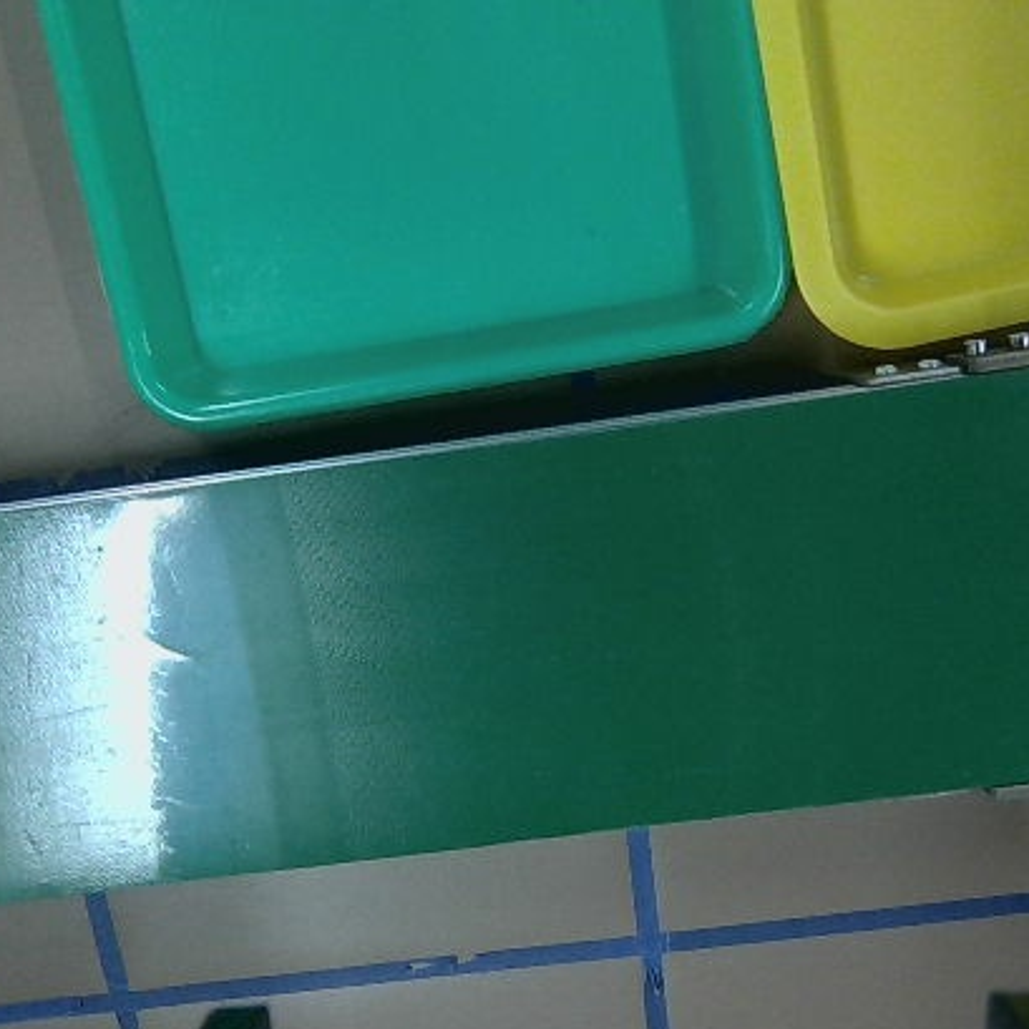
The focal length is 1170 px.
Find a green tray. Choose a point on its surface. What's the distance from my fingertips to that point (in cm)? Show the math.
Where the fingertips would meet: at (621, 1025), depth ~ 16.0 cm
Green tray: at (901, 589), depth ~ 41.3 cm
Ahead = object depth - fingertip depth = 41.3 - 16.0 = 25.3 cm
Right of the fingertips ~ 11.7 cm
Down from the fingertips ~ -6.3 cm
Straight-line distance = sqrt(ahead**2 + right**2 + down**2) = sqrt(25.3**2 + 11.7**2 + (-6.3)**2) = 28.6 cm
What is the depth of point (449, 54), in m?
0.432
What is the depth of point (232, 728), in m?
0.432
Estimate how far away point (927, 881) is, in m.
0.517
